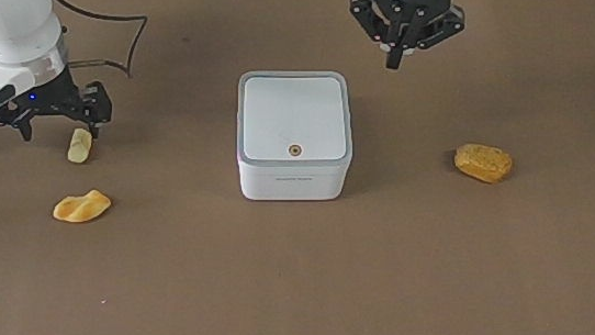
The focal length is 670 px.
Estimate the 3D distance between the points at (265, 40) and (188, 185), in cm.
29.2
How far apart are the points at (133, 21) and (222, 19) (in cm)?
15.2
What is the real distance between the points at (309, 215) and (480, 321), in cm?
25.9
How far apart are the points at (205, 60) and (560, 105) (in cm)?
56.5
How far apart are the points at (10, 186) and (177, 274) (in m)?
0.28
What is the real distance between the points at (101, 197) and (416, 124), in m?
0.48
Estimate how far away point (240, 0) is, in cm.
117.8
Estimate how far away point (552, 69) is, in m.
1.10
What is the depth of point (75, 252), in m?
0.91
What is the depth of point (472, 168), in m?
0.97
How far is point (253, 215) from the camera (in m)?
0.94
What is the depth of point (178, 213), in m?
0.94
